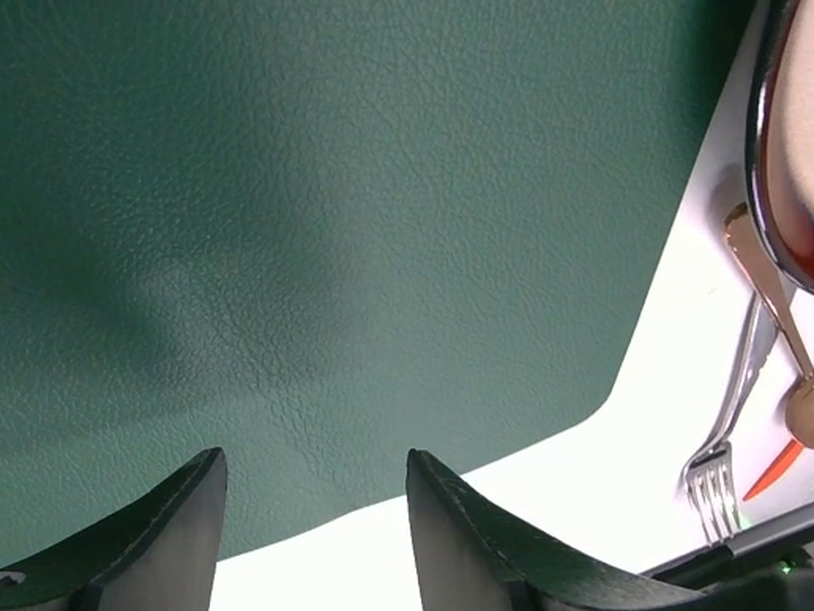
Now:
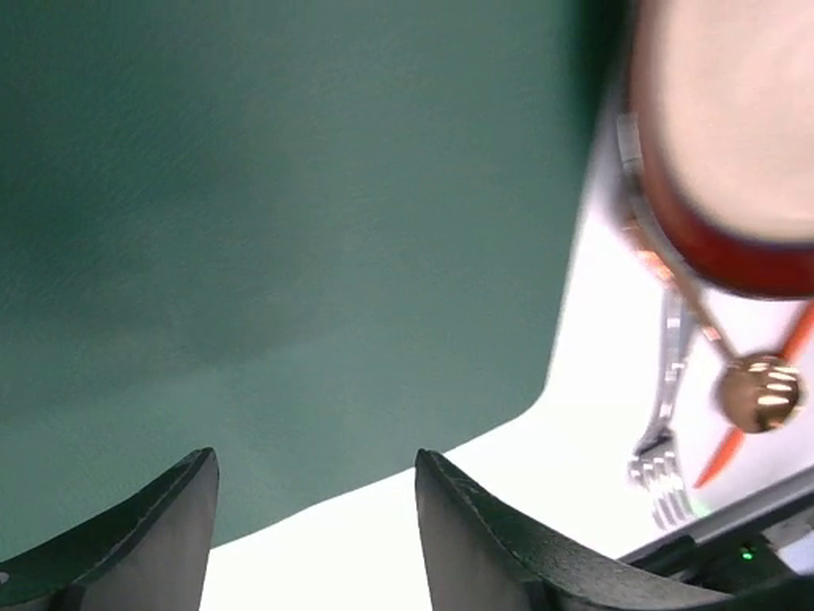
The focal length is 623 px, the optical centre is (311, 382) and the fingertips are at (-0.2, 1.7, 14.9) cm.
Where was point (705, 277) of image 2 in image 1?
[804, 279]
